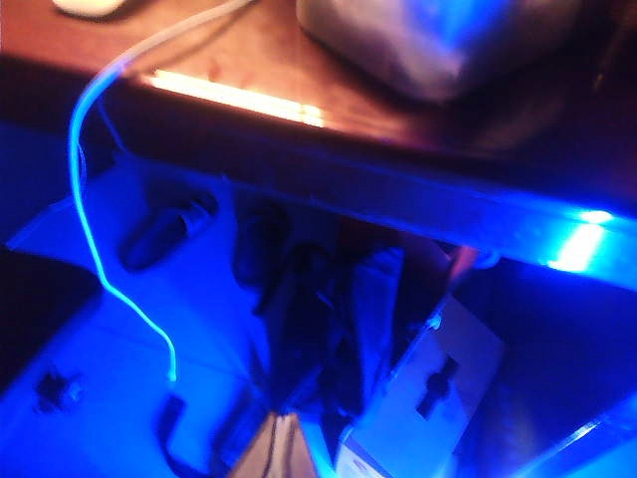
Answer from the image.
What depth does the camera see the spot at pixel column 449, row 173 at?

0.249 meters

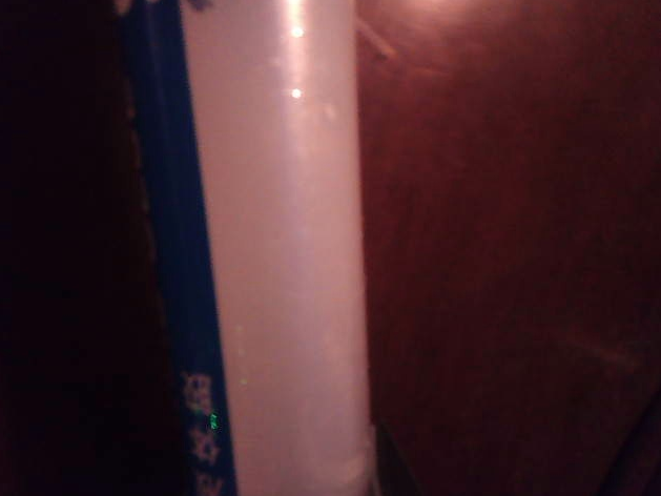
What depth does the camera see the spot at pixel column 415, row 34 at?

0.110 meters

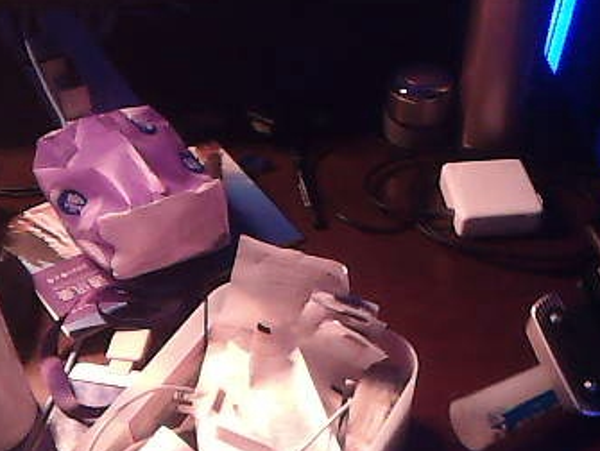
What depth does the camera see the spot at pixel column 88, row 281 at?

0.657 meters

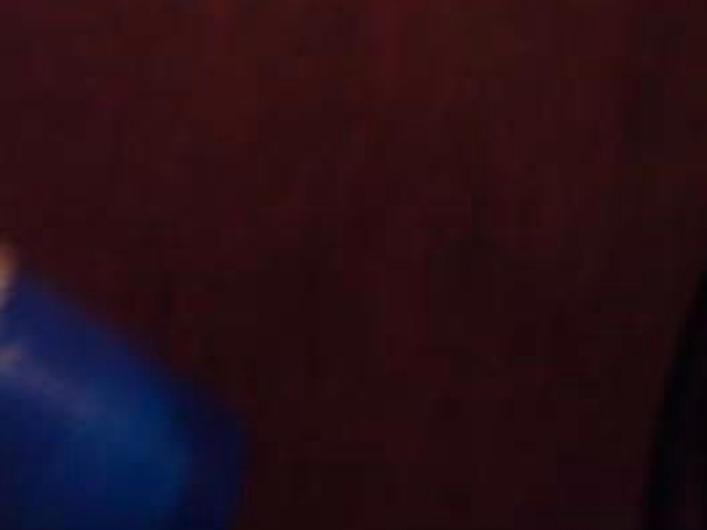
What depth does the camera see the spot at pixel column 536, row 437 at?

0.223 meters

